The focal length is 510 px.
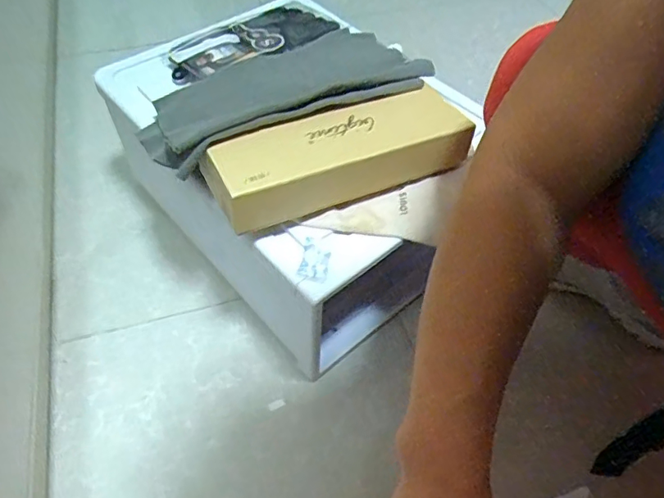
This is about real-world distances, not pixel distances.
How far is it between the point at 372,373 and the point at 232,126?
0.311 metres

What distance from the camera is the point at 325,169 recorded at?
1.426 ft

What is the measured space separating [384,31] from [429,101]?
2.167ft

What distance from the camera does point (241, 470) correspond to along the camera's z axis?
0.513 metres

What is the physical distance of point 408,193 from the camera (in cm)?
50.2

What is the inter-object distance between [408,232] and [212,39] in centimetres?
36.0

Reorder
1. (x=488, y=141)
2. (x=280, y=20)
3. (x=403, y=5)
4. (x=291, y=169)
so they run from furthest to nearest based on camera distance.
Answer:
(x=403, y=5) → (x=280, y=20) → (x=291, y=169) → (x=488, y=141)

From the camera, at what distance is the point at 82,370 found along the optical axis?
0.575m

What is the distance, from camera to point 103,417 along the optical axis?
54.0cm

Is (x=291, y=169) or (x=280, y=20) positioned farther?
(x=280, y=20)

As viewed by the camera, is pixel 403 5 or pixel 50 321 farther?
pixel 403 5

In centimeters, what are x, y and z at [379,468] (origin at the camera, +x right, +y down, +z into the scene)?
(4.8, 22.1, 51.0)

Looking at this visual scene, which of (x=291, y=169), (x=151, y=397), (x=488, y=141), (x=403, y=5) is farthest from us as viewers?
(x=403, y=5)

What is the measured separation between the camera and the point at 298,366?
1.857ft

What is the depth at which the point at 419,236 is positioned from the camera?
0.475 metres

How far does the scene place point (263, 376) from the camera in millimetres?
572

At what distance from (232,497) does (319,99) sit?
1.289 feet

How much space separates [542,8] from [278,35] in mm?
958

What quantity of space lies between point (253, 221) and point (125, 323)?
0.272 metres

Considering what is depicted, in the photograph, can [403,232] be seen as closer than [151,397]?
Yes

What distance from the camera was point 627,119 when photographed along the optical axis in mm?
272

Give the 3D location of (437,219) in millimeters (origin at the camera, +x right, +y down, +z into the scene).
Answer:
(100, -28, 482)

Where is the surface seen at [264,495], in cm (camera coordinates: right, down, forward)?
(-6.6, 24.1, 49.9)
